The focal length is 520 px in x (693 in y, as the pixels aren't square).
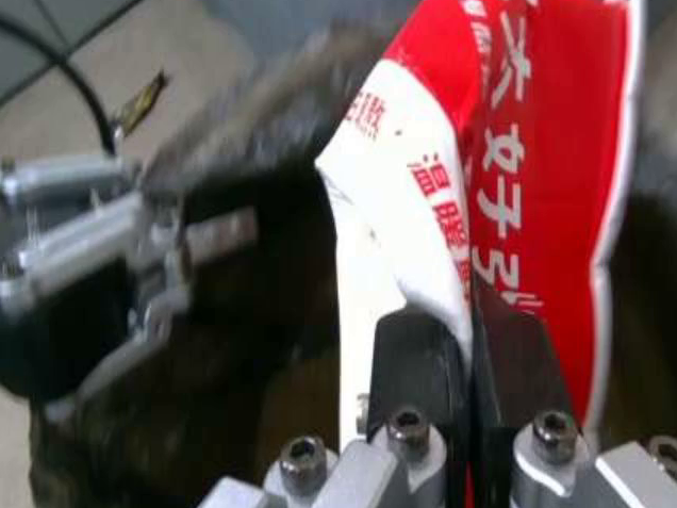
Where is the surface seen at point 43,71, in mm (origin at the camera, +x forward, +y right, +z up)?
(1795, -919, 425)

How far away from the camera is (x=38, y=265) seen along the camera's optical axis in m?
0.269

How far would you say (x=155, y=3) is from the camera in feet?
5.597

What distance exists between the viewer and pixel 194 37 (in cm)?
145.2

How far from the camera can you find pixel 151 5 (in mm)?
1708

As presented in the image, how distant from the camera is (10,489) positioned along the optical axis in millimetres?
812

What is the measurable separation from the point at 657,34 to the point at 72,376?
0.840m

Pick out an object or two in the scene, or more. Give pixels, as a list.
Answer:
- cup [524,151]

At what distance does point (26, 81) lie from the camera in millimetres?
1797

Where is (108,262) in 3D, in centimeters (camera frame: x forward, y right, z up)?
(29.3, -12.1, -0.4)

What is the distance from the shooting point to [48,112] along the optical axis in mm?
1644

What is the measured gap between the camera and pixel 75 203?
31.1 cm

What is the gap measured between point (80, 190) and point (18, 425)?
0.717m
